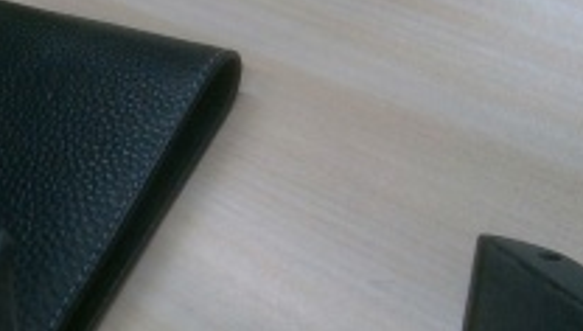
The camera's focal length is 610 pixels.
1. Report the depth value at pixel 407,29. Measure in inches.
7.5 in
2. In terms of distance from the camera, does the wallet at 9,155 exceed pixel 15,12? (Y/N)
N
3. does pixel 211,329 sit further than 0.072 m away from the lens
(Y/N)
Y
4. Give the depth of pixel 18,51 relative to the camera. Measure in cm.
17.8 cm
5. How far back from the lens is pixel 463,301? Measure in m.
0.141 m
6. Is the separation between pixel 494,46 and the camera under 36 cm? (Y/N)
Y
